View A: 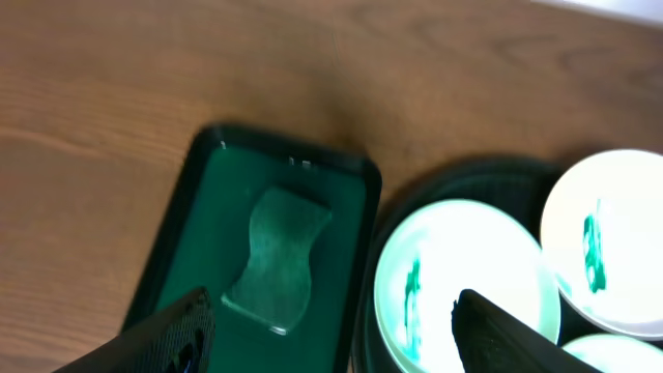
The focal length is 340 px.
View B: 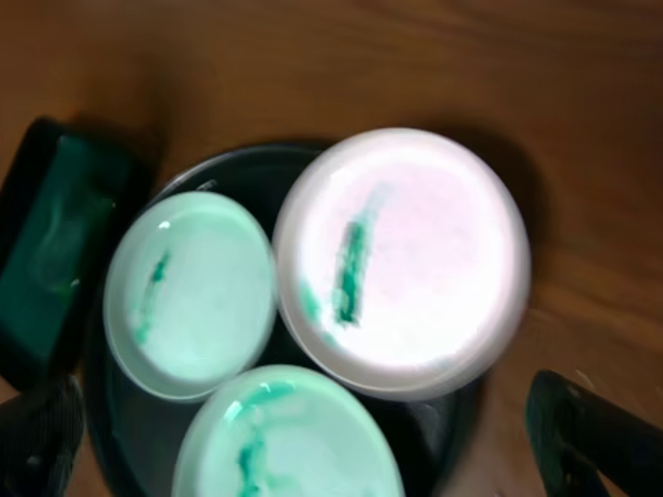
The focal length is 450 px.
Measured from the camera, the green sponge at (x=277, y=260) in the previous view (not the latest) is 0.306m away.
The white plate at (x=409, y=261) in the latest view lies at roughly 0.326m from the camera.
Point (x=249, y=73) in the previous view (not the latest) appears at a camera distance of 0.391m.
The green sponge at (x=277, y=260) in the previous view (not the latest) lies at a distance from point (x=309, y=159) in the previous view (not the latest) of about 0.113m.
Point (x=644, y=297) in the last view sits 0.300m from the camera.
